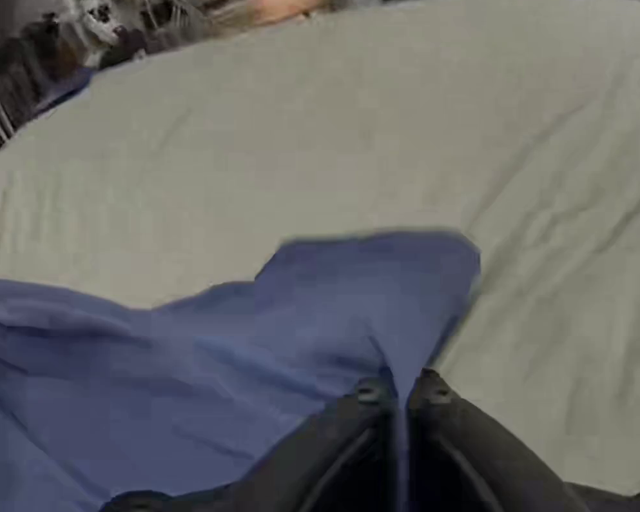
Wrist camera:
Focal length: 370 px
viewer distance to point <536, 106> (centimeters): 33
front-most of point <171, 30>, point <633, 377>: point <633, 377>
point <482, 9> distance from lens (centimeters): 56
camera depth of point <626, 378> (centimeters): 16
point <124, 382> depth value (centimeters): 25
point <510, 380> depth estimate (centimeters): 19
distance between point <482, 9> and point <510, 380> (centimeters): 70
